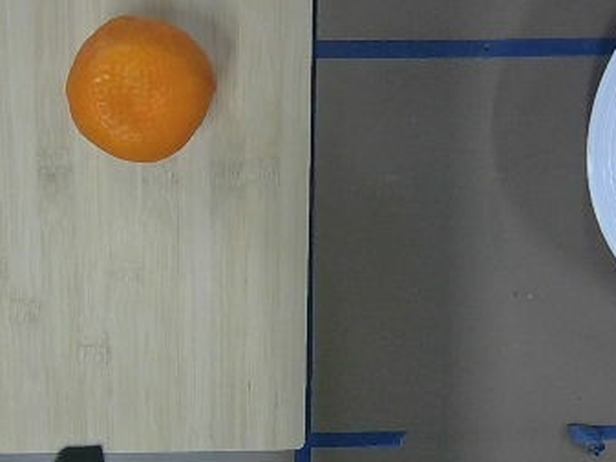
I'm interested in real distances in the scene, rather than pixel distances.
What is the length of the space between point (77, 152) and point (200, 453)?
0.659ft

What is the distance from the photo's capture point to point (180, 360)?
19.68 inches

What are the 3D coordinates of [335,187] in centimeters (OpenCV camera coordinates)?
(1.6, -2.6, 49.1)

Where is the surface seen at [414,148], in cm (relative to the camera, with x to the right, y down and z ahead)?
(6.1, -4.7, 48.8)

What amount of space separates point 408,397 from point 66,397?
20.5 centimetres

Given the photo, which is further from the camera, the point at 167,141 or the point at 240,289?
the point at 240,289

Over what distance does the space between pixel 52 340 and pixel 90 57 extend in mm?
181

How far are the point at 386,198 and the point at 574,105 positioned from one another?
0.394ft

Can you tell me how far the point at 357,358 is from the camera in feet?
1.70

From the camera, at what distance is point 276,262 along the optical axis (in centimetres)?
49.1

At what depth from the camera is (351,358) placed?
1.702 feet

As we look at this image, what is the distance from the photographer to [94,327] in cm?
49.1

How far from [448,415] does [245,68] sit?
247 mm

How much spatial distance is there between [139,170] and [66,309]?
0.303 ft

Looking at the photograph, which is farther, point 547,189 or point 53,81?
point 547,189

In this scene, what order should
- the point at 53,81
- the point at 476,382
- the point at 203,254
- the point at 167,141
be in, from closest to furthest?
the point at 167,141 < the point at 53,81 < the point at 203,254 < the point at 476,382

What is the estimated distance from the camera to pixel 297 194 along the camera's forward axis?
1.581ft

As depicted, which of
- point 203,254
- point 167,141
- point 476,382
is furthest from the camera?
point 476,382

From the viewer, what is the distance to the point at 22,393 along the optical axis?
497 millimetres

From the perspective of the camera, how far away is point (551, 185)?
50.1 centimetres

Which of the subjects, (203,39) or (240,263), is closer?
(203,39)

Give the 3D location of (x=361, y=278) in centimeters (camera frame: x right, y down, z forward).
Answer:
(3.1, 2.8, 50.6)

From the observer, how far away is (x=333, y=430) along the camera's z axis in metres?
0.53
